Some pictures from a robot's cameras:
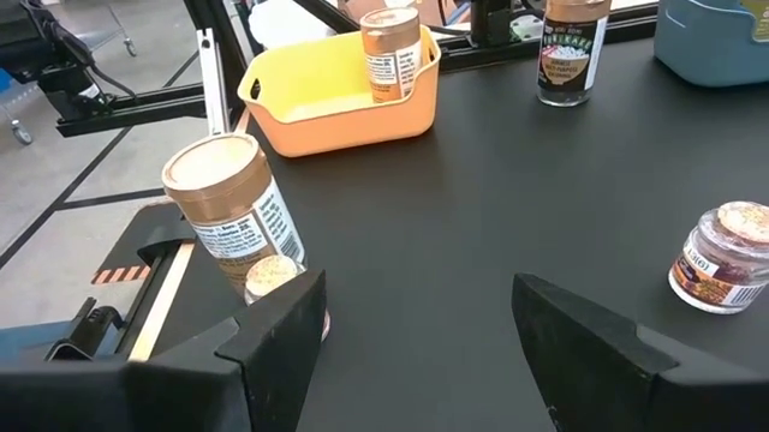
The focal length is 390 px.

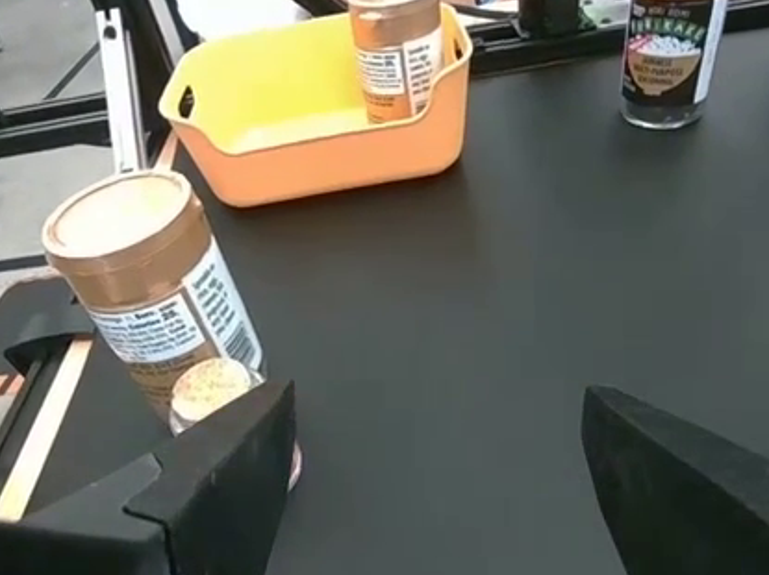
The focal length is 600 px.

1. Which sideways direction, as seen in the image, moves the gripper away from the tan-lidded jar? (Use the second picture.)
right
